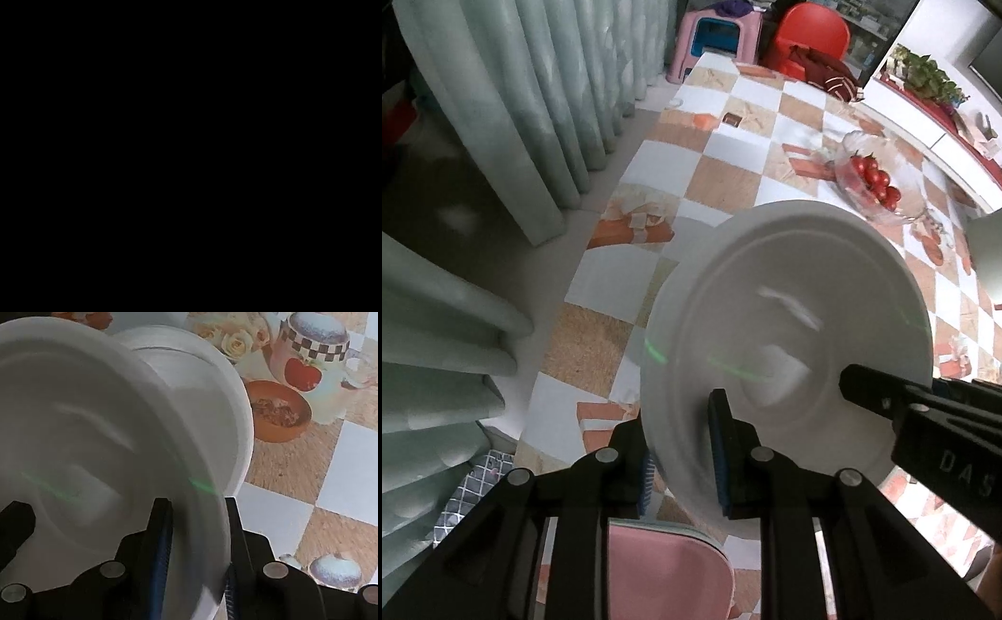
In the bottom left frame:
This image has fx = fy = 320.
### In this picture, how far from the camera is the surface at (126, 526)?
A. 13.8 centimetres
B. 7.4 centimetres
A.

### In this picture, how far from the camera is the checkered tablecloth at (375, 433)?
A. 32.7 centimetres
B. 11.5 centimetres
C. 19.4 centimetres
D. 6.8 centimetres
C.

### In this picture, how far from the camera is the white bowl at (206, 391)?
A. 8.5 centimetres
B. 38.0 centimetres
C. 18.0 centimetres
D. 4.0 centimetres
C.

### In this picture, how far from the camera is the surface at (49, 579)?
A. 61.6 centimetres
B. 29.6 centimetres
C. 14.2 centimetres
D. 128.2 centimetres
C.

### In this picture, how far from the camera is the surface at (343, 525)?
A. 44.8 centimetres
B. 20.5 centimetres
B.

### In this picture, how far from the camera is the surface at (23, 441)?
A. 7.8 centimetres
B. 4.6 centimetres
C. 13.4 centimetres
C.

